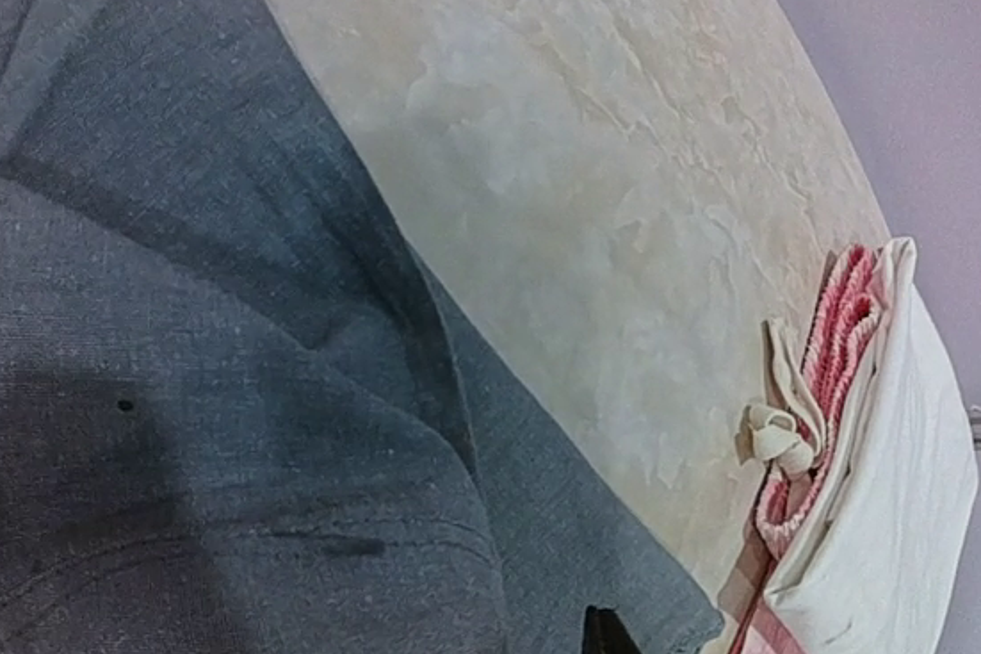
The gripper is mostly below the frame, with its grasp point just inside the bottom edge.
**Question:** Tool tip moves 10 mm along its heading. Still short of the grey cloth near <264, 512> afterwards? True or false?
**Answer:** True.

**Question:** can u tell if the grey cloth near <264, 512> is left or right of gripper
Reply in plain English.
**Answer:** Left, I think.

